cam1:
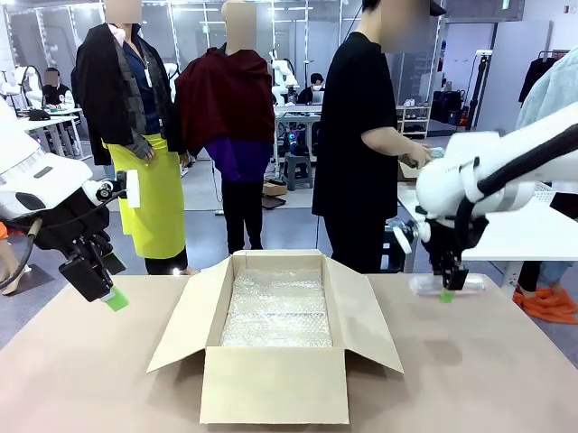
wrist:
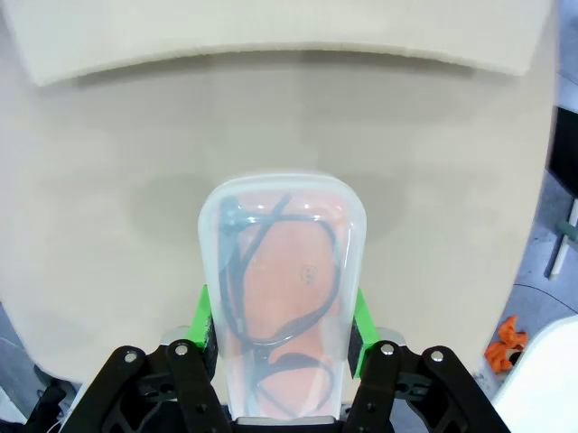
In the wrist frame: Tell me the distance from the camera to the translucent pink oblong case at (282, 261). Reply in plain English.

The distance between the lens and the translucent pink oblong case at (282, 261) is 12 centimetres.

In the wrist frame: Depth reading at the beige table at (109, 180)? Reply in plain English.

Seen from the camera, the beige table at (109, 180) lies at a depth of 24 centimetres.

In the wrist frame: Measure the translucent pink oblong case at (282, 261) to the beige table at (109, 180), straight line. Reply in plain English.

Measured point to point, the translucent pink oblong case at (282, 261) and the beige table at (109, 180) are 19 centimetres apart.

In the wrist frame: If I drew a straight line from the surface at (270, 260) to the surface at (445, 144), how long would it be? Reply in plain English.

The surface at (445, 144) lies at a distance from the surface at (270, 260) of about 18 centimetres.

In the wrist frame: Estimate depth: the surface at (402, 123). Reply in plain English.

The surface at (402, 123) lies at roughly 22 centimetres from the camera.

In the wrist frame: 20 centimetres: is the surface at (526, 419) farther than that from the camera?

yes

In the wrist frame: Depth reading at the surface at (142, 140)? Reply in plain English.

The camera sees the surface at (142, 140) at a depth of 22 centimetres.

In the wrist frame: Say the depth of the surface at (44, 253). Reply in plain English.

Looking through the camera, the surface at (44, 253) is about 27 centimetres away.

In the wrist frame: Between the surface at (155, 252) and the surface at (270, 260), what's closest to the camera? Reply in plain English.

Of the surface at (270, 260) and the surface at (155, 252), the one nearer the lens is the surface at (270, 260).

